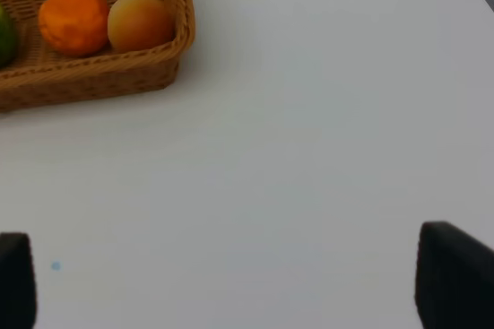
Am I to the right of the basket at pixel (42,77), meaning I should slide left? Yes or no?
Yes.

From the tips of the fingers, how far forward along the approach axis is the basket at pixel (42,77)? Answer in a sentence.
Measured along the approach axis, the fingertips are short of the basket at pixel (42,77) by 36.7cm.

